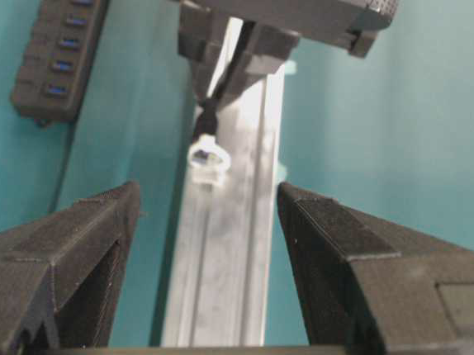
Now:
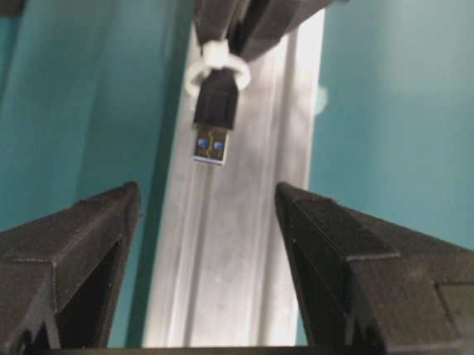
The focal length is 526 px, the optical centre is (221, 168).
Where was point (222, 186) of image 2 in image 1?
[215, 232]
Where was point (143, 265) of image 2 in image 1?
[160, 290]
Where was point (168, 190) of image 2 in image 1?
[178, 235]
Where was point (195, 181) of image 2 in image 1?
[196, 229]
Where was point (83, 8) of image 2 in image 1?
[119, 116]
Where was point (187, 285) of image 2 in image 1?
[191, 298]
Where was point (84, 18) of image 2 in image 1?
[120, 123]
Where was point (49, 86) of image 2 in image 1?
[95, 168]
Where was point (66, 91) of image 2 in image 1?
[107, 171]
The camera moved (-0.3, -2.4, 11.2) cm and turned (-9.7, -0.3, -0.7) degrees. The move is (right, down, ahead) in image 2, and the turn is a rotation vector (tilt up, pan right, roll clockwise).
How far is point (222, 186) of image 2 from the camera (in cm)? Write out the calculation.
In image 1: (215, 232)
Lens distortion: small
Corrected for the turn = (215, 232) rotated by (9.7, 0.3, 0.7) degrees = (218, 143)
Shift in y = 143 - 186 = -43 px
Pixels from centre = 143 - 168 = -25 px
Depth = (focal length * move down - pixels from centre * move ahead) / shift = (526 * (-2.4) - (-25) * 11.2) / (-43) = (-1262.4 - (-280)) / (-43) = -982.4 / (-43) = 22.8 cm
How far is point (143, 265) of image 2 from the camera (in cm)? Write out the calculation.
In image 1: (160, 290)
Lens distortion: small
Corrected for the turn = (160, 290) rotated by (9.7, 0.3, 0.7) degrees = (163, 198)
Shift in y = 198 - 265 = -67 px
Pixels from centre = 198 - 168 = 30 px
Depth = (focal length * move down - pixels from centre * move ahead) / shift = (526 * (-2.4) - 30 * 11.2) / (-67) = (-1262.4 - 336) / (-67) = -1598.4 / (-67) = 23.9 cm
